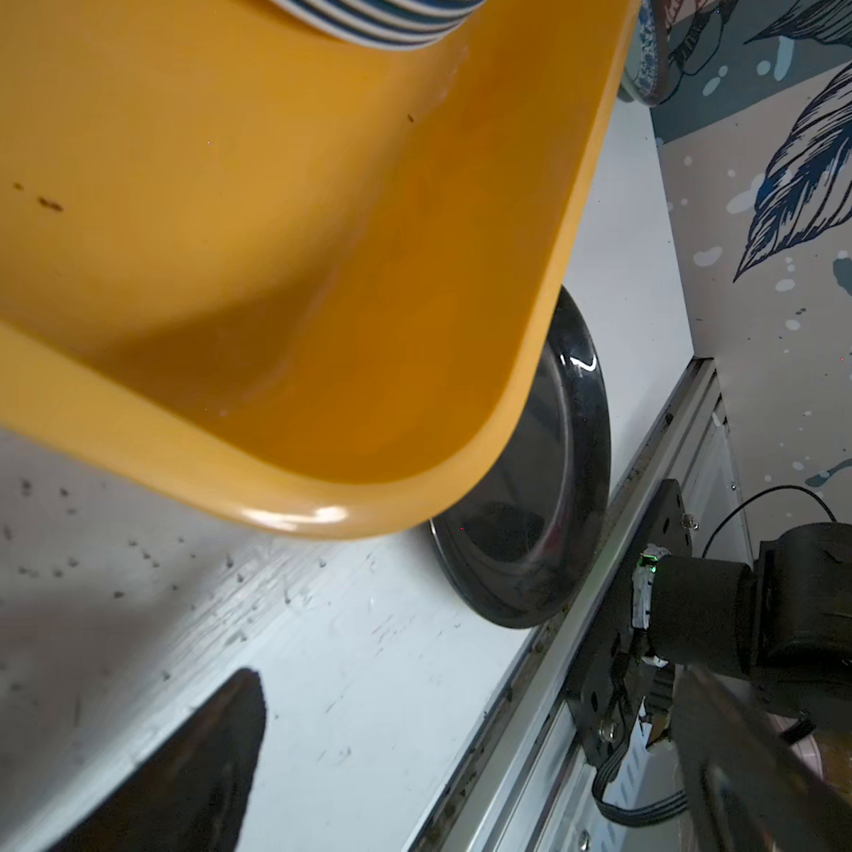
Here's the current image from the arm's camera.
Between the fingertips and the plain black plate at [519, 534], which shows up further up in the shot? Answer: the plain black plate at [519, 534]
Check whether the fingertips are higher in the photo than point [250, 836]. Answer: yes
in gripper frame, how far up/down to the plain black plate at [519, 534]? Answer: down 0.054 metres
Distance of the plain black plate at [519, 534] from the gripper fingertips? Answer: approx. 0.124 metres
